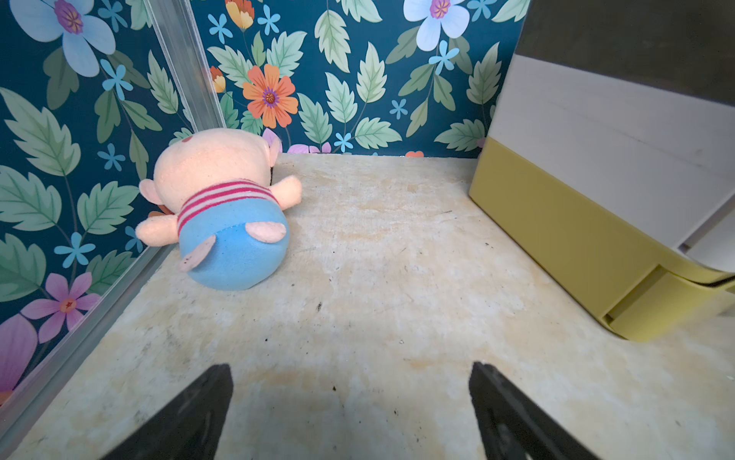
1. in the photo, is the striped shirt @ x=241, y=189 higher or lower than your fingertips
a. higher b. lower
a
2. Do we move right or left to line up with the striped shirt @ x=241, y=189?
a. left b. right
a
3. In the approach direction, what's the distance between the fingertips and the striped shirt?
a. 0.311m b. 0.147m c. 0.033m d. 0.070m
b
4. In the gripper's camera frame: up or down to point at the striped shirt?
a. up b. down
a
